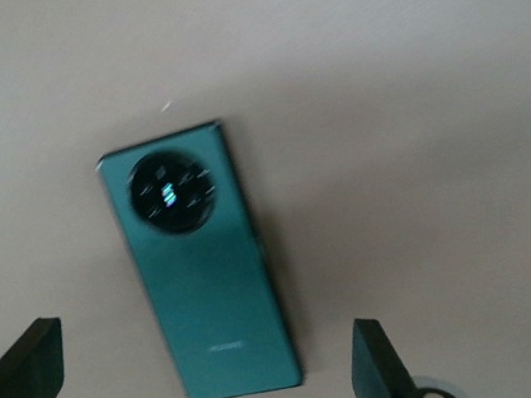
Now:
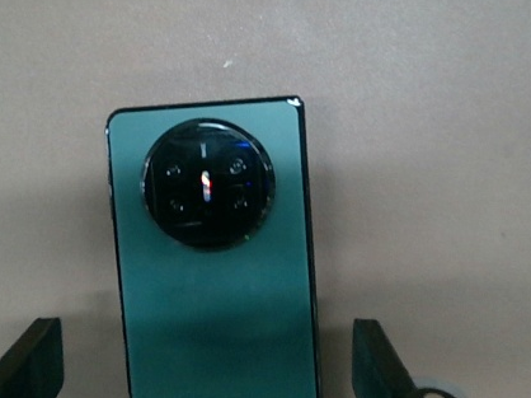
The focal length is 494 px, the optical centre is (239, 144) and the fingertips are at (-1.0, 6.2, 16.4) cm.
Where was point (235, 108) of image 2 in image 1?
[177, 138]
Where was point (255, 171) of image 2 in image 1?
[199, 177]
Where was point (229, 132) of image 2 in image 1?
[176, 154]
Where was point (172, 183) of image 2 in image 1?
[147, 195]
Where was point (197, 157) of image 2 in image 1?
[160, 175]
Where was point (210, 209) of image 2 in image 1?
[175, 208]
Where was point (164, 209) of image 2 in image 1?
[146, 212]
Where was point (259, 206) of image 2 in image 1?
[207, 199]
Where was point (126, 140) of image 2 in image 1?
[113, 173]
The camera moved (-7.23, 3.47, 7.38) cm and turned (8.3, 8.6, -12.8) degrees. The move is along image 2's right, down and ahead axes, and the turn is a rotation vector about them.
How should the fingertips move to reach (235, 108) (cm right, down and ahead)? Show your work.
Match in image 1: (177, 138)
Lens distortion: small
Corrected for the turn = (177, 138) rotated by (-8.3, -8.6, 12.8) degrees = (94, 188)
Parallax in x = 94 − 235 = -141 px
Pixels from centre = 94 − 239 = -145 px
Depth = (focal length × move right − pixels from centre × move ahead) ÷ parallax = (494 × (-7.23) − (-145) × 7.38) ÷ (-141) = (-3571.62 − (-1070.1)) ÷ (-141) = -2501.52 ÷ (-141) = 17.7 cm
Right of the camera = (x − centre x) × depth ÷ focal length = (235 − 239) × 17.7 ÷ 494 = -0.1 cm
Down from the camera = (y − centre y) × depth ÷ focal length = (108 − 144) × 17.7 ÷ 494 = -1.3 cm
Offset = (right, down, depth) − fingertips = (-0.1, -1.3, 17.7) − (-1.0, 6.2, 16.4) = (0.9, -7.5, 1.3) cm
Between the fingers? no
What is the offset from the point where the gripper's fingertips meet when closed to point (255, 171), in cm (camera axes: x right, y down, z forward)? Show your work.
Match in image 1: (199, 177)
Lens distortion: small
Corrected for the turn = (199, 177) rotated by (-8.3, -8.6, 12.8) degrees = (107, 233)
Parallax in x = 107 − 255 = -148 px
Pixels from centre = 107 − 239 = -132 px
Depth = (focal length × move right − pixels from centre × move ahead) ÷ parallax = (494 × (-7.23) − (-132) × 7.38) ÷ (-148) = (-3571.62 − (-974.16)) ÷ (-148) = -2597.46 ÷ (-148) = 17.6 cm
Right of the camera = (x − centre x) × depth ÷ focal length = (255 − 239) × 17.6 ÷ 494 = 0.6 cm
Down from the camera = (y − centre y) × depth ÷ focal length = (171 − 144) × 17.6 ÷ 494 = 1.0 cm
Offset = (right, down, depth) − fingertips = (0.6, 1.0, 17.6) − (-1.0, 6.2, 16.4) = (1.6, -5.2, 1.2) cm
Between the fingers? no
